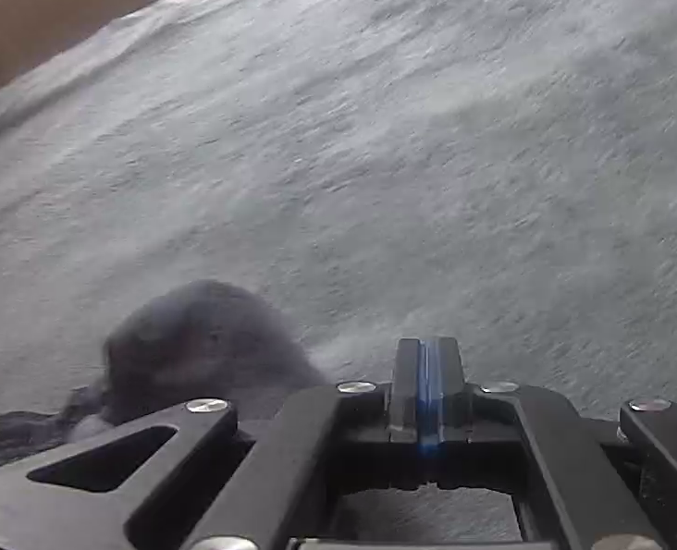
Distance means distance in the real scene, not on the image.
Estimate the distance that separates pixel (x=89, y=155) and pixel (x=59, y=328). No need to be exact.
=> 7 in.
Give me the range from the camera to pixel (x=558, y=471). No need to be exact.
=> 3 in.
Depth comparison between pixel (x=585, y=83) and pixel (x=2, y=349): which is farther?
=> Pixel (x=2, y=349).
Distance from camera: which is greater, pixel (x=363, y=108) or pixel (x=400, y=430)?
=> Pixel (x=363, y=108).
